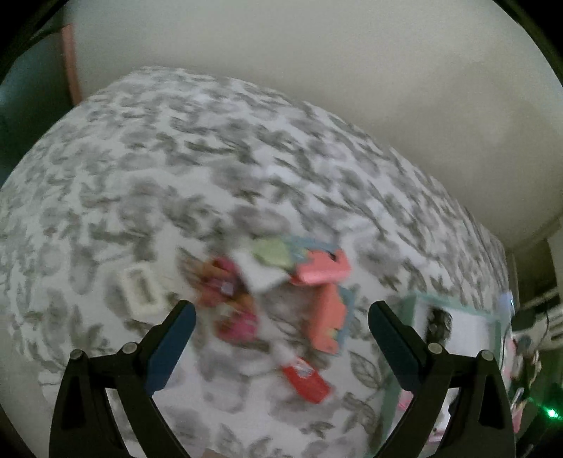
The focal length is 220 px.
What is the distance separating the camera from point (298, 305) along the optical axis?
21.5 centimetres

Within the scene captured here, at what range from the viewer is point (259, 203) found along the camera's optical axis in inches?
10.16

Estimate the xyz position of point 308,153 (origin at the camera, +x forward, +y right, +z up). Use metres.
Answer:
(0.320, 0.044, 0.140)

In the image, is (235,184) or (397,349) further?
(235,184)

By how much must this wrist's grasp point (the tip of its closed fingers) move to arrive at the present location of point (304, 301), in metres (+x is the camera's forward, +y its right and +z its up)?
(0.088, 0.025, -0.026)

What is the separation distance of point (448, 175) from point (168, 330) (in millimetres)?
599

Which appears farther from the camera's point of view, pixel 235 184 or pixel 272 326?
pixel 235 184

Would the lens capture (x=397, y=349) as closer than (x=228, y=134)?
Yes

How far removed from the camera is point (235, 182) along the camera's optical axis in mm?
263

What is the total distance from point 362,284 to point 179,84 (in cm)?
55.3

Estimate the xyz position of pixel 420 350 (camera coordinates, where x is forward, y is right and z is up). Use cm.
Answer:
(6.4, 5.5, -4.2)

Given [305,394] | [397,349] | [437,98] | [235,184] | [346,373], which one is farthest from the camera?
[437,98]

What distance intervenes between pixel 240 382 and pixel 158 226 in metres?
0.19

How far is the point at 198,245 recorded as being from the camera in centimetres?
22.0

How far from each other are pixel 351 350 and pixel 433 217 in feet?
0.95

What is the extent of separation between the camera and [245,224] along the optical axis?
0.24 meters

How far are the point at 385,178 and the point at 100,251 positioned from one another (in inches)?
17.31

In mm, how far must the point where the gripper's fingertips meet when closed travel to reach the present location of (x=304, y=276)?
67

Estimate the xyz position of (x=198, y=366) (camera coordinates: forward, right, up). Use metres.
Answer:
(0.168, -0.077, -0.116)

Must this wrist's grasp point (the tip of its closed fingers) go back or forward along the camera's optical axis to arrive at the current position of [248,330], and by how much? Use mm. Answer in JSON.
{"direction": "forward", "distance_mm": 37}

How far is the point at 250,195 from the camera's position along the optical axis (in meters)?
0.26

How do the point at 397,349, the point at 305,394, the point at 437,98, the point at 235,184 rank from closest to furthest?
the point at 397,349 < the point at 305,394 < the point at 235,184 < the point at 437,98

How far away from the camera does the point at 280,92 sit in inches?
16.04

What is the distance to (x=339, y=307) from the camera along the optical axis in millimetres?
203

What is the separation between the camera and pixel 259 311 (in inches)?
8.05

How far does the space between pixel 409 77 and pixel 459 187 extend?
0.30 metres

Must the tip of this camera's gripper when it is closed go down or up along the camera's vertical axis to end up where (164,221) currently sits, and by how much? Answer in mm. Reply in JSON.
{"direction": "up", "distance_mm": 59}
